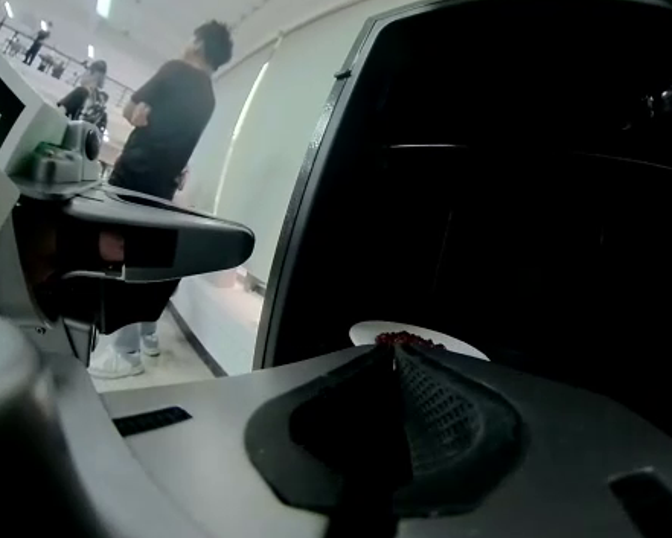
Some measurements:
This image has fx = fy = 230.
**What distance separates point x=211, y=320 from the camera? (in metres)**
1.376 m

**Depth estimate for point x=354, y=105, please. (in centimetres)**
21.6 cm

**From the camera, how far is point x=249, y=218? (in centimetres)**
138.1 cm

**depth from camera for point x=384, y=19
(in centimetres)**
18.2 cm

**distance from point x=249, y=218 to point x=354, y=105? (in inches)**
50.9 in

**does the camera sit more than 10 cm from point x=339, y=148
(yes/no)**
yes

